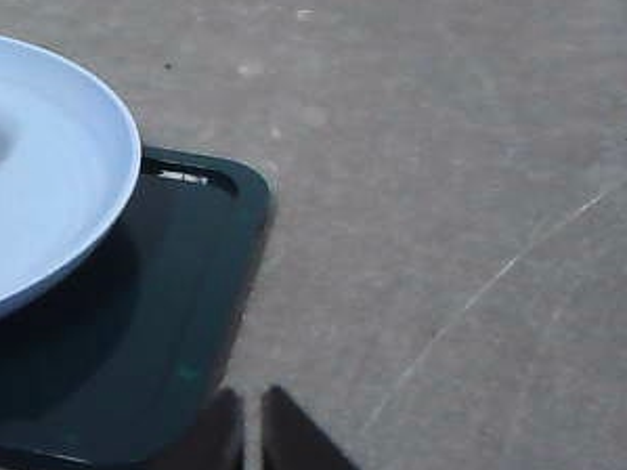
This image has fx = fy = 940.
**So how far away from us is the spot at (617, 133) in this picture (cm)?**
45.9 centimeters

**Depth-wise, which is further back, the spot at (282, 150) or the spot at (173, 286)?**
the spot at (282, 150)

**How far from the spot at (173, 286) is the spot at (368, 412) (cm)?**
8.0 centimeters

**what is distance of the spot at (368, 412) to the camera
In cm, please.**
29.0 centimeters

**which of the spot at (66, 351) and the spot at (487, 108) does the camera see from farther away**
the spot at (487, 108)

